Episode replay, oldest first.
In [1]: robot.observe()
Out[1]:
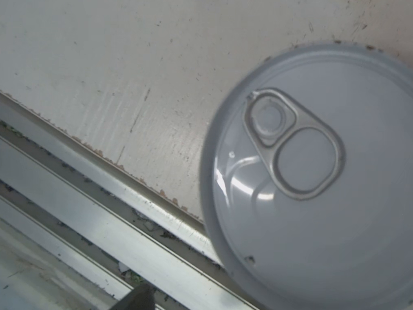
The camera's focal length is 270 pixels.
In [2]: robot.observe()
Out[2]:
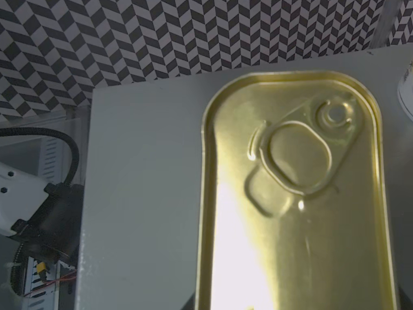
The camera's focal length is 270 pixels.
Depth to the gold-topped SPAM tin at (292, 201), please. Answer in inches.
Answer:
2.9 inches.
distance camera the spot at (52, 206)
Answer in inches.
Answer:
16.1 inches.
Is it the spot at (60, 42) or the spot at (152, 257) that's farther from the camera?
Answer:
The spot at (60, 42).
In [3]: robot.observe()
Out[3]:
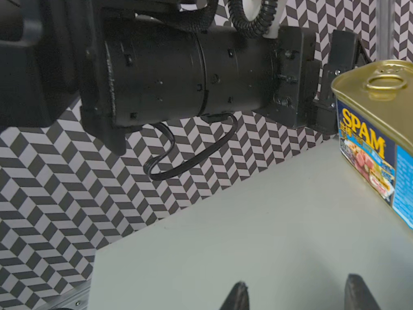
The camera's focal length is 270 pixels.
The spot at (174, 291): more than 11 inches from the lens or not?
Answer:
No.
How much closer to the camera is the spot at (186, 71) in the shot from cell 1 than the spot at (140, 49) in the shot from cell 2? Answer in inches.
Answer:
18.9 inches.
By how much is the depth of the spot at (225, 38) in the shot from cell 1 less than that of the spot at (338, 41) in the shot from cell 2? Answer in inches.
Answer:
21.6 inches.
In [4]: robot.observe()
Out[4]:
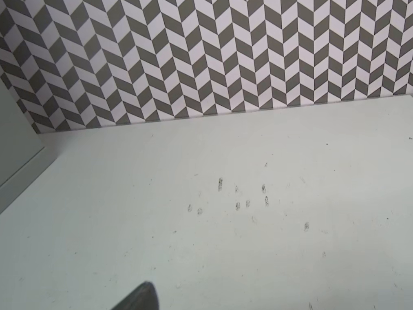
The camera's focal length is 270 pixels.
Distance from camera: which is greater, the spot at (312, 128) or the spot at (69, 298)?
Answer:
The spot at (312, 128).
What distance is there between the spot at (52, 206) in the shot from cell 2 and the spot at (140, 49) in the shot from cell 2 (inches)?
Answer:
14.0 inches.
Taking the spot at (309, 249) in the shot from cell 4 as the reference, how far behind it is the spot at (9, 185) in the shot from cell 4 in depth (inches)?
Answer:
6.4 inches.
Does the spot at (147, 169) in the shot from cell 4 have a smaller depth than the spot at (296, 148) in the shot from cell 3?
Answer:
Yes.
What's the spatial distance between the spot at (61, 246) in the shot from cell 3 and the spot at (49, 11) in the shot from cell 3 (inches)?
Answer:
23.0 inches.
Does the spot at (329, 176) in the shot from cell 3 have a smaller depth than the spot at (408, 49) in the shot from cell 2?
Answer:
Yes.
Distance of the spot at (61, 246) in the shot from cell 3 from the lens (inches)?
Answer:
25.5 inches.
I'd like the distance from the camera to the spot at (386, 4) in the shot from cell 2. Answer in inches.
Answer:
24.3 inches.
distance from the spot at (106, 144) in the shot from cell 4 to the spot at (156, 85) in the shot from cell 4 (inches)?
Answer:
4.6 inches.
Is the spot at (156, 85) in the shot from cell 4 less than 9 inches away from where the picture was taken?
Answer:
No.
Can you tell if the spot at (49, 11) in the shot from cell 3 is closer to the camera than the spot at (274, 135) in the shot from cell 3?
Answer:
Yes.
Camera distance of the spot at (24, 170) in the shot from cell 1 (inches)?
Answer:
7.9 inches.
